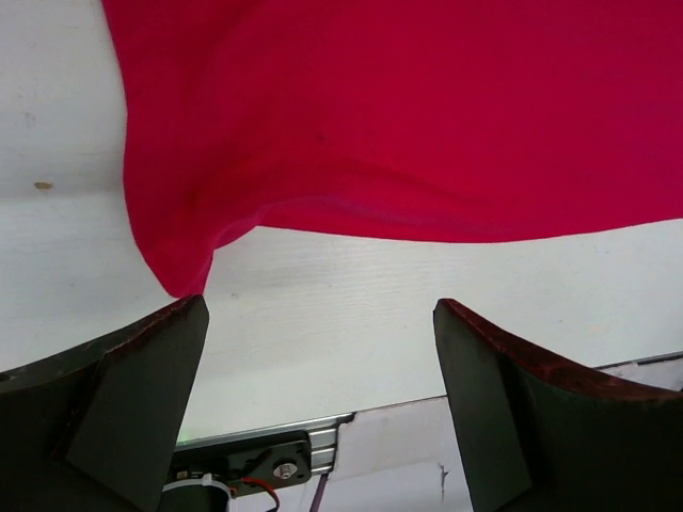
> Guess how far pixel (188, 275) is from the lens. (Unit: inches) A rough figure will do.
8
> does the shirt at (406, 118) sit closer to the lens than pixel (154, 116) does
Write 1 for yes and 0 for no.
0
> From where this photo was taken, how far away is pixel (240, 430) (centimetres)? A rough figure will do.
31
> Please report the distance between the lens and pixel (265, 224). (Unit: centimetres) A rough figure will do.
21
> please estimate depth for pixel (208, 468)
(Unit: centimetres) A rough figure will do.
32
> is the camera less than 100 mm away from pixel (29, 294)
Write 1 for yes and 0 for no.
0
